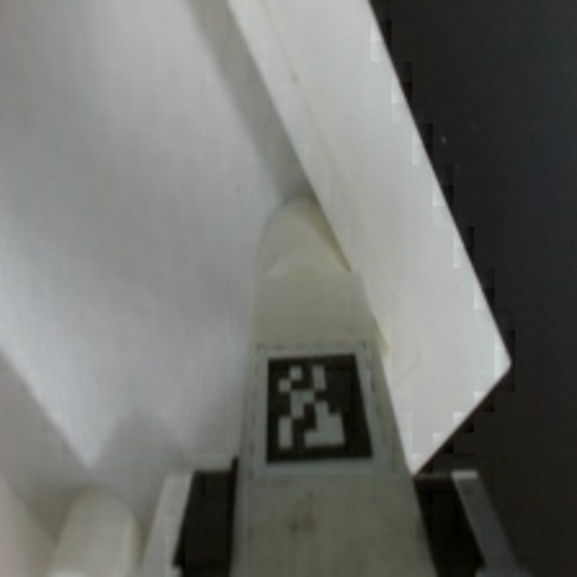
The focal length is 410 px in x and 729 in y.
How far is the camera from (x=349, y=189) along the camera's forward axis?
115mm

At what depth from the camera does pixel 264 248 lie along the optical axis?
0.452ft

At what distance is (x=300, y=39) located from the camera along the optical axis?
0.105 metres

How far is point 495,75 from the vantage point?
0.437 feet

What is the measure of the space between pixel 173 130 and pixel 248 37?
0.144 feet

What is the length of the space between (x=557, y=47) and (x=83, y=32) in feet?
0.500

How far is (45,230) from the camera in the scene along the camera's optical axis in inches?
5.83

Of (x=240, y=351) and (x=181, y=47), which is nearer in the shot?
(x=181, y=47)

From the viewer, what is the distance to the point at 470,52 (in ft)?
0.432

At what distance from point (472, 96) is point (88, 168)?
13.1cm

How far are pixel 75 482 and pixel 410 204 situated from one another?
0.152 meters

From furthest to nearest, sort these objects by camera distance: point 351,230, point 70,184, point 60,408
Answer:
point 60,408
point 70,184
point 351,230

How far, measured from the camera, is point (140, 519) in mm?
178

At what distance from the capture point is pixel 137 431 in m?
0.168

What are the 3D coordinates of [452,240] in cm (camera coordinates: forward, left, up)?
(11.8, -4.6, 0.7)

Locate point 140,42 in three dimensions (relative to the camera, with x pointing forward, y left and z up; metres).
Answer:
(0.131, 0.049, 0.044)

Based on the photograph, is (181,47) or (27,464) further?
(27,464)

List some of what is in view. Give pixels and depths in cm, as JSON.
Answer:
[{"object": "leg", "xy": [302, 238], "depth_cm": 12.8}]
